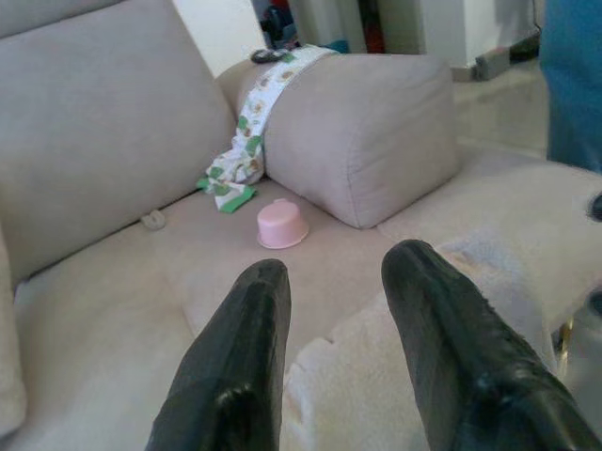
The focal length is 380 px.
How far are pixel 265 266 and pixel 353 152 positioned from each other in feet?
1.410

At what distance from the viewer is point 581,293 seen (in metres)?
0.439

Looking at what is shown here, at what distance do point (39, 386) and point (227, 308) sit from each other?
1.721 ft

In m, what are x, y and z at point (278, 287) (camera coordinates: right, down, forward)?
(-0.005, 0.014, 0.090)

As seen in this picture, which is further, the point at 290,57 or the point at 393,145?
the point at 290,57

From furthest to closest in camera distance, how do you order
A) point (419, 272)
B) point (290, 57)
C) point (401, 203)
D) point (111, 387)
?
point (290, 57) > point (401, 203) > point (111, 387) > point (419, 272)

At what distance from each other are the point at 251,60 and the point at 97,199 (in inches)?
18.99

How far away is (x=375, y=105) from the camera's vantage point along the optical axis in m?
0.502

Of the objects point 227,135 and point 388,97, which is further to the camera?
point 227,135

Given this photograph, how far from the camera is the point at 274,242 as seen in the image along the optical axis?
0.545m

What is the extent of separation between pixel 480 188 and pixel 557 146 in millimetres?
431

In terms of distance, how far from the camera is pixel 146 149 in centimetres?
79.7

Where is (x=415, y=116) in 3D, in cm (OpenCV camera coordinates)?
(15.4, -15.1, 50.7)

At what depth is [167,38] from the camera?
2.646 ft

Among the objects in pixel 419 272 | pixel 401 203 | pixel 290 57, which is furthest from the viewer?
pixel 290 57

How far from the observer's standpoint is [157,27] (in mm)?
803

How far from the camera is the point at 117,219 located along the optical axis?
804 mm

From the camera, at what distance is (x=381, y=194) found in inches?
20.83

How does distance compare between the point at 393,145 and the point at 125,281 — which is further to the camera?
the point at 125,281

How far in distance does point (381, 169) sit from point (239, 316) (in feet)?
1.534

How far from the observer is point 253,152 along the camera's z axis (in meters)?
0.753

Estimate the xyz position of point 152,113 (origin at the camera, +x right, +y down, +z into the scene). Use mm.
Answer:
(-313, -246, 797)

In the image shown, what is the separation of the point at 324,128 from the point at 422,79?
0.488 feet
